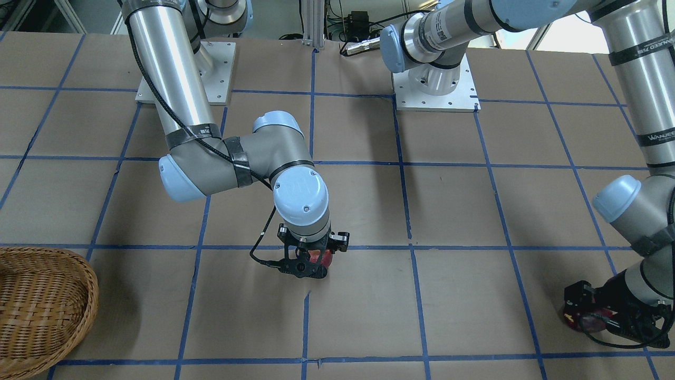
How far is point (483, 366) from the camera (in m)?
0.742
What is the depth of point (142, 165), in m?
0.942
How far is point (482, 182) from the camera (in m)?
0.962
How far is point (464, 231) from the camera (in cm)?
89.5
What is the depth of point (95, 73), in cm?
109.0
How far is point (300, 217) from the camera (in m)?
0.520
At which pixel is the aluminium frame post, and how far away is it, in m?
(313, 10), 1.089 m
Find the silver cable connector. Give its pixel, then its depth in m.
(362, 46), 1.171 m
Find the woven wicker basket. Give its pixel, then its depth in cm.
(49, 297), 75.1 cm
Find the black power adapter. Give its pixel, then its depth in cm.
(357, 24), 223.6 cm
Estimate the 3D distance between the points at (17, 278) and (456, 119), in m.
1.137
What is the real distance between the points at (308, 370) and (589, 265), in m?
0.687
